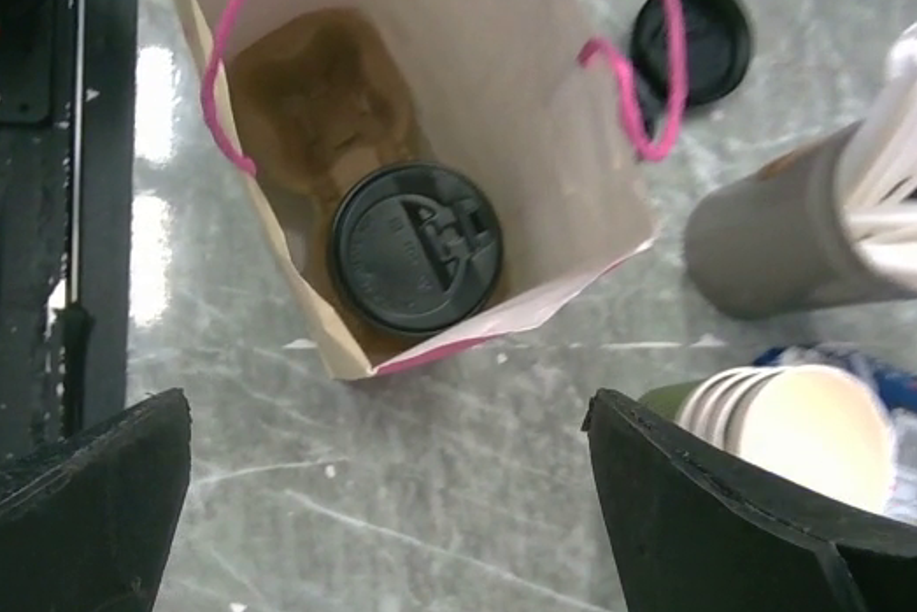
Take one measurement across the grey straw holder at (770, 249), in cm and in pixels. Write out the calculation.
Physical size ≈ 9.7 cm
Opposite edges: (761, 169), (812, 309)
Apparent size = √((812 - 761)² + (309 - 169)²) = 149 px
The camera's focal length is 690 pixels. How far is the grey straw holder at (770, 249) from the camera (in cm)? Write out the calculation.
Distance from the camera = focal length · physical size / apparent size = 690 · 9.7 / 149 = 44.9 cm
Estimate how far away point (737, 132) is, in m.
0.537
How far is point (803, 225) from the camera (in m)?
0.397
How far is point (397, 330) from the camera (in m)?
0.340
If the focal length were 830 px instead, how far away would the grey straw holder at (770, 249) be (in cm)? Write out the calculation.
Distance from the camera = focal length · physical size / apparent size = 830 · 9.7 / 149 = 54.0 cm
